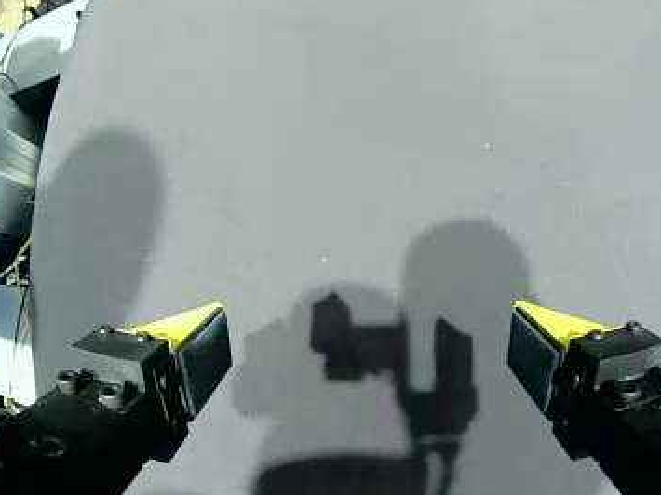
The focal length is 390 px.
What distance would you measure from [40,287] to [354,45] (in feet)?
1.028

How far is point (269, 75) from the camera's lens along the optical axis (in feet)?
0.832

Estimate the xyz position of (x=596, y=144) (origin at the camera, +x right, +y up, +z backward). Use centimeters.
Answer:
(17.4, 6.1, -20.9)

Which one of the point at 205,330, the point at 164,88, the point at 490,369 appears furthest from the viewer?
the point at 164,88

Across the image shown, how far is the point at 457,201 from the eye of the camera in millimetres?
221

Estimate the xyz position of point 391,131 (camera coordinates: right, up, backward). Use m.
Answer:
(0.038, 0.071, -0.233)

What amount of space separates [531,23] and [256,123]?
21.5 centimetres

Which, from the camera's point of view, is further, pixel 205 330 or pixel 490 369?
pixel 490 369

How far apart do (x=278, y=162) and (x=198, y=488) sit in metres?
0.226

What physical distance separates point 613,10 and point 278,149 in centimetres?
29.4

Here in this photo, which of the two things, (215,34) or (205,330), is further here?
(215,34)

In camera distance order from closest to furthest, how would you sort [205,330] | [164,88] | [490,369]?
1. [205,330]
2. [490,369]
3. [164,88]

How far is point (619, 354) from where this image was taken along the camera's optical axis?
0.207 feet

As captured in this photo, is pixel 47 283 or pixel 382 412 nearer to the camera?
pixel 382 412

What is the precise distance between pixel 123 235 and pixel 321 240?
14.2cm

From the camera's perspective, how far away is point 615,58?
0.699ft

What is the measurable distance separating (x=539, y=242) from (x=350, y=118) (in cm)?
14.0

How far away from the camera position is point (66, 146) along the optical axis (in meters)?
0.276

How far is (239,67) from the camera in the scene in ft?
0.849

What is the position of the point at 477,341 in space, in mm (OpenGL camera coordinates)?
(80, -56, -208)

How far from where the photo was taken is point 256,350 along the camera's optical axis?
8.94 inches

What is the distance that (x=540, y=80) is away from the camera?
0.222 meters

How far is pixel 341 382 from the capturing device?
21.7cm
